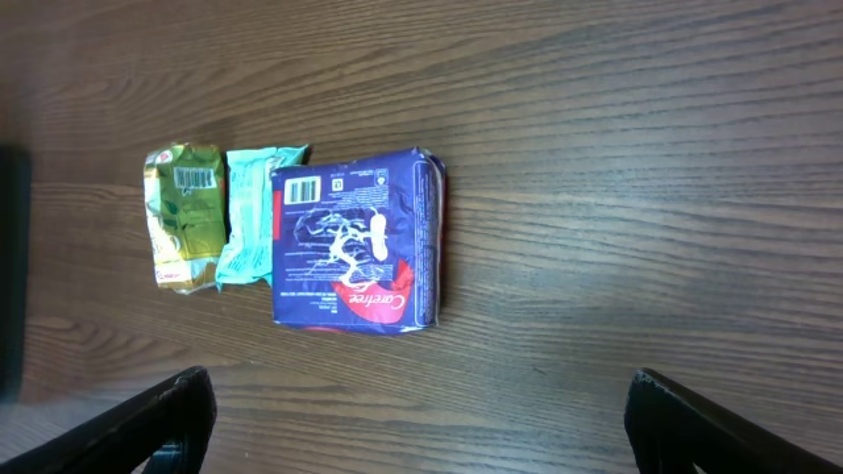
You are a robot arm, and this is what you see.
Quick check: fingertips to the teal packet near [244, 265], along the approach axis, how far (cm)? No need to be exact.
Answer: 25 cm more.
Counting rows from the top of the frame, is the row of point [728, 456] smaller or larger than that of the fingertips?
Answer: The row number is larger for point [728, 456].
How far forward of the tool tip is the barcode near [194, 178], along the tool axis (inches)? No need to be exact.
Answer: About 10 in.
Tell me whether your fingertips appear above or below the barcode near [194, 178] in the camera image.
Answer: The fingertips appear below the barcode near [194, 178] in the camera image.
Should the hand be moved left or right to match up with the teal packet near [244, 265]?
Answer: The answer is left.
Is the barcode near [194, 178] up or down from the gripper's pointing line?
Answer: Move the gripper down.
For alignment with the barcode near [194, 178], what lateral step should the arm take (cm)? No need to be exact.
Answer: 18 cm left, more or less.
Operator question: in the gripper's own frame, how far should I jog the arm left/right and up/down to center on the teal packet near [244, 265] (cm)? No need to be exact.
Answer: Go 15 cm left and 10 cm down.
